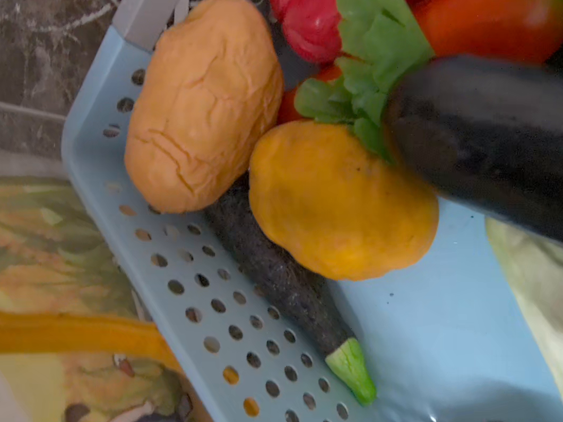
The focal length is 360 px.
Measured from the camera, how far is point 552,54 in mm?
124

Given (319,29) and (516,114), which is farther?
(319,29)

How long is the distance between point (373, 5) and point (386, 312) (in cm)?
13.2

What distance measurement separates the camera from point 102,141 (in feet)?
0.62

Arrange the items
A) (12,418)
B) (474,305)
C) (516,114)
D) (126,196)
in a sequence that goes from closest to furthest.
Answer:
(516,114) < (12,418) < (474,305) < (126,196)

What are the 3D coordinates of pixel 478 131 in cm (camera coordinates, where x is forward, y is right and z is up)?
(9.4, 5.4, 2.0)

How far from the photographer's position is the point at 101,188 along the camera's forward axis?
0.18 m

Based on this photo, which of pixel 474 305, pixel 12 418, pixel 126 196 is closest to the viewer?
pixel 12 418

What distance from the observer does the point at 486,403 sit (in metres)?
0.15

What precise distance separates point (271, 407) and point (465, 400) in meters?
0.10

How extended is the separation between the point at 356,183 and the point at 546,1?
0.271ft

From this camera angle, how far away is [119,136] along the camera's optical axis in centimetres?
19.2

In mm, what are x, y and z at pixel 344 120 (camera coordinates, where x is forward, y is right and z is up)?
(153, 28, 36)

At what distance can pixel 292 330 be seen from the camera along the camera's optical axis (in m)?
0.19

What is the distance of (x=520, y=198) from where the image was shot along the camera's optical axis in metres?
0.09

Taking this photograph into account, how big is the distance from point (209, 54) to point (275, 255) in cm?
9.1

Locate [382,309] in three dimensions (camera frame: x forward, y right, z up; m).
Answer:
(0.182, 0.055, -0.050)

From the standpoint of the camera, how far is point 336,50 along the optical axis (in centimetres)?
15.9

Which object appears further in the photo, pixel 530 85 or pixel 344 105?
pixel 344 105

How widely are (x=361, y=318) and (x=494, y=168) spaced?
0.12 metres

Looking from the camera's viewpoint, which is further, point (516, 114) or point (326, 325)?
point (326, 325)

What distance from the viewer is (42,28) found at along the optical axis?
0.35 metres

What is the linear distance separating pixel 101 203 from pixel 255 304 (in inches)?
3.40
